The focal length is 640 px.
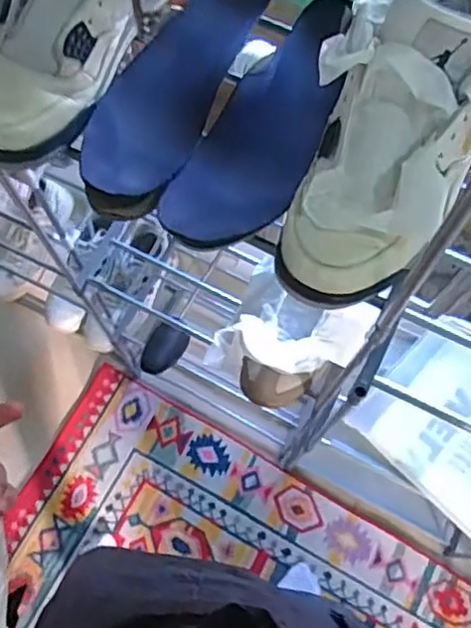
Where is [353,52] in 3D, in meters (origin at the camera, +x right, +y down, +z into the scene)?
(0.082, -0.183, 0.442)

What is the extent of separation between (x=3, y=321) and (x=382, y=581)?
1083mm

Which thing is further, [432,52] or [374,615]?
[374,615]

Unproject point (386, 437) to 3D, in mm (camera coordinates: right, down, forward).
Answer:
(241, 198, 1031)

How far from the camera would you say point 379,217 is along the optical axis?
1.470ft

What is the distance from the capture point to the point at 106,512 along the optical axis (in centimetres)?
149.7

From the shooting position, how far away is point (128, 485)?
1.51m

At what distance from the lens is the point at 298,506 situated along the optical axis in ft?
4.86

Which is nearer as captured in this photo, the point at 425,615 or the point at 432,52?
the point at 432,52

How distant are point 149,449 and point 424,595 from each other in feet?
2.27

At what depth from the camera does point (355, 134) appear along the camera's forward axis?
1.534ft

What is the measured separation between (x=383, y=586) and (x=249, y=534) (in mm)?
311

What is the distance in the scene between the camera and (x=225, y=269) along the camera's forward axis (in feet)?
4.30

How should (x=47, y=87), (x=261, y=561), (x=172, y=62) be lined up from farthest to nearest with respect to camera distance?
1. (x=261, y=561)
2. (x=172, y=62)
3. (x=47, y=87)

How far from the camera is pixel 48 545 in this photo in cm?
148.2

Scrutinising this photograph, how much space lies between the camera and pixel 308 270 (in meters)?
0.45

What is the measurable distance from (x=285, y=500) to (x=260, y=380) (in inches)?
28.59

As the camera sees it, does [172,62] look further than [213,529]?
No

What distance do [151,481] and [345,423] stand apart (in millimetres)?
620

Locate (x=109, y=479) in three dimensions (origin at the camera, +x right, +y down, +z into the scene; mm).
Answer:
(-296, 389, 1519)

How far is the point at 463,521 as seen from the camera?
3.290 ft

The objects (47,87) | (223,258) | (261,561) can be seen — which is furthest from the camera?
(261,561)

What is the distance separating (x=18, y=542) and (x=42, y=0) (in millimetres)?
1296
